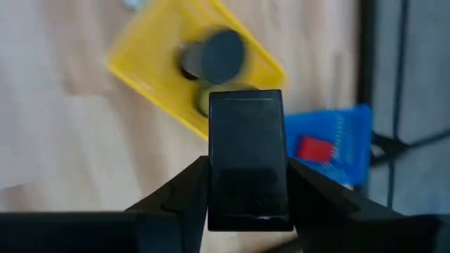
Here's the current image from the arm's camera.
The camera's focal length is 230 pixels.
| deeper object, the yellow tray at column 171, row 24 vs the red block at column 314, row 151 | red block |
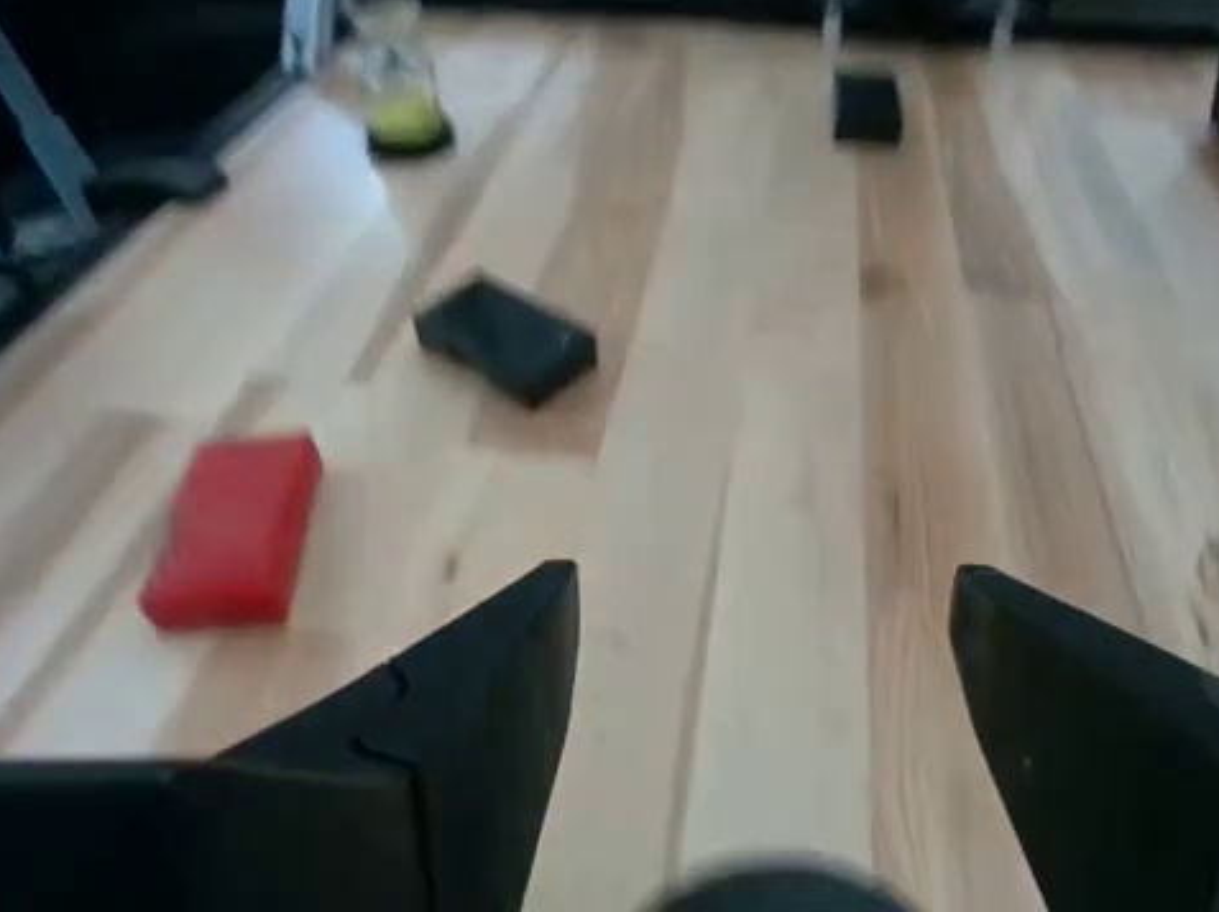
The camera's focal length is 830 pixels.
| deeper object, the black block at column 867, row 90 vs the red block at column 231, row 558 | black block |
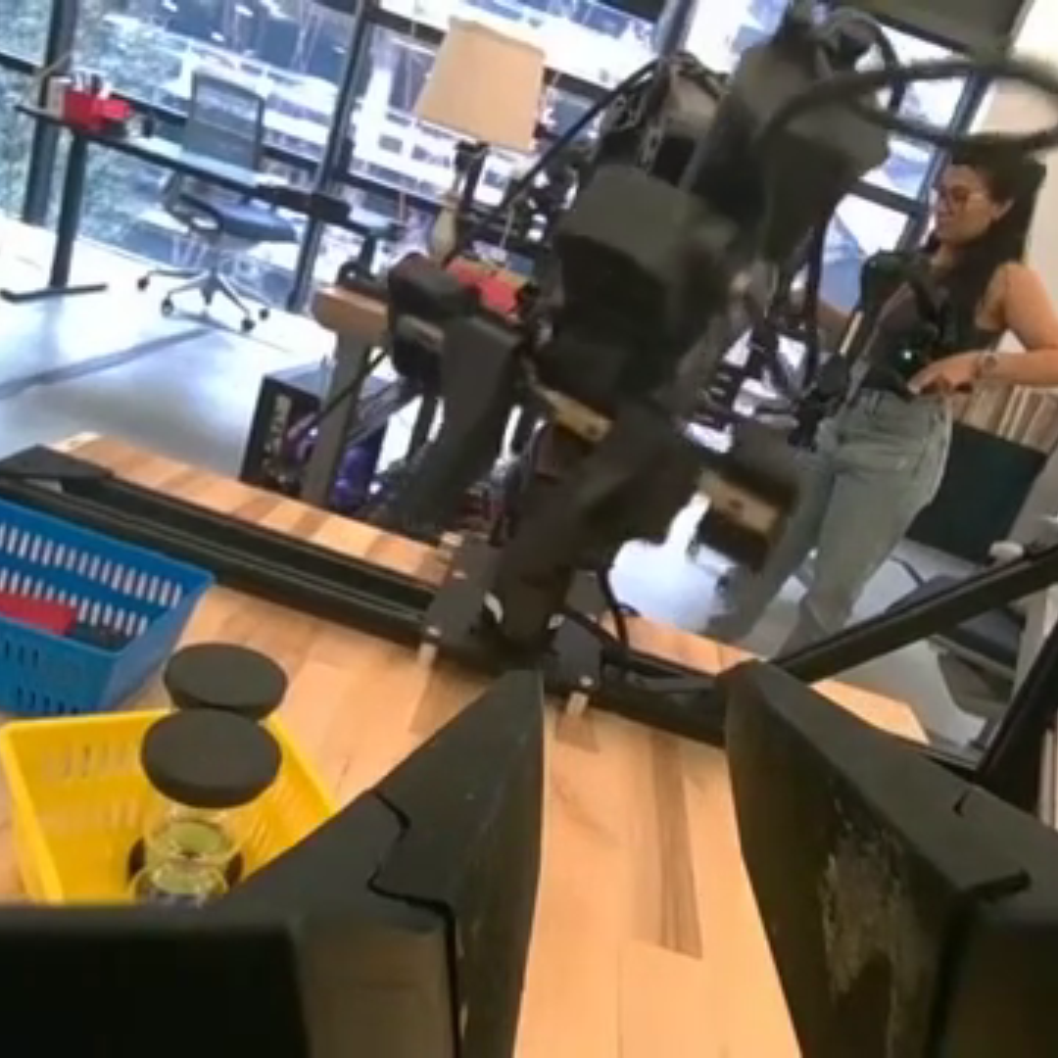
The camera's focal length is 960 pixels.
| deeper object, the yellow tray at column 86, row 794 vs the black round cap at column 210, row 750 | yellow tray |
